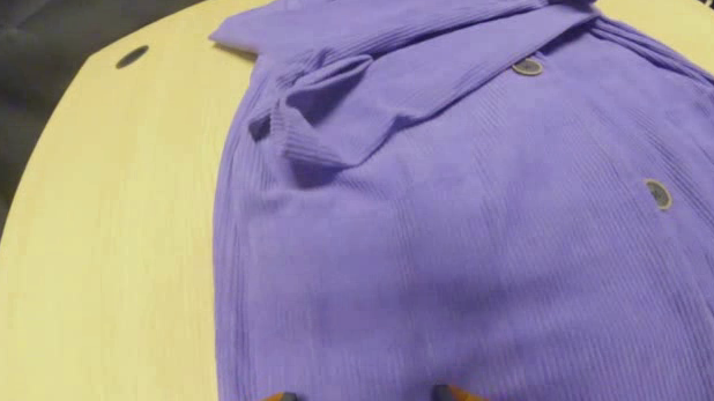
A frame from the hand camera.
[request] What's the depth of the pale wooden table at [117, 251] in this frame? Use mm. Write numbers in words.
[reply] two hundred thirty-three millimetres
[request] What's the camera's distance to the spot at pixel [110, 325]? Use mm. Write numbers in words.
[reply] one hundred ninety-seven millimetres
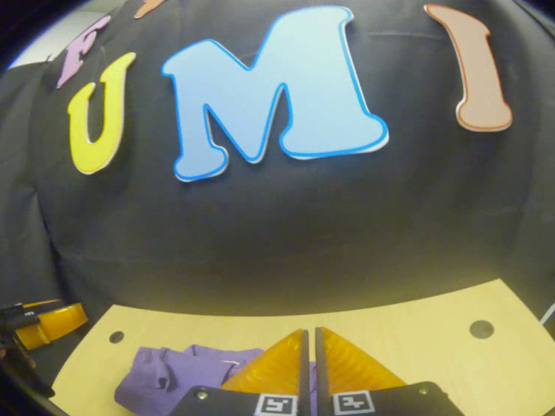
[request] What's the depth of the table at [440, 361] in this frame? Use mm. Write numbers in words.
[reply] two hundred thirty-six millimetres
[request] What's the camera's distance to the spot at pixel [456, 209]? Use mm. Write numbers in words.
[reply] three hundred thirty-six millimetres
